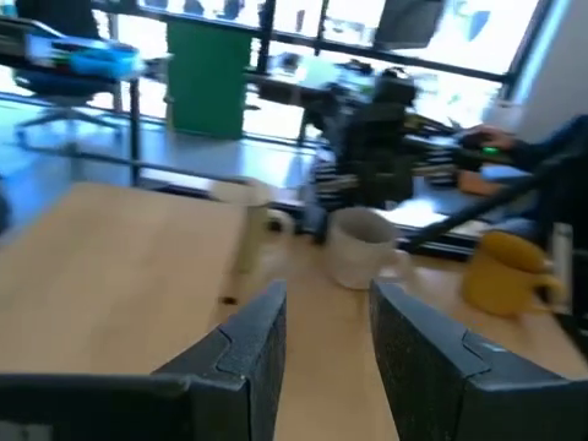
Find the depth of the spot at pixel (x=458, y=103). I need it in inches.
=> 134.1 in
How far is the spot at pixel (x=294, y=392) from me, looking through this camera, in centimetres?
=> 44.1 cm
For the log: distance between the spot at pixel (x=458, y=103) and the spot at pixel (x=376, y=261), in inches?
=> 129.3 in
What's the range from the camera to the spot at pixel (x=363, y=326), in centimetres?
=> 55.1 cm
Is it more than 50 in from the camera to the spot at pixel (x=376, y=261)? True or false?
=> False
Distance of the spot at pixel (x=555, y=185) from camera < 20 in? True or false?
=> False
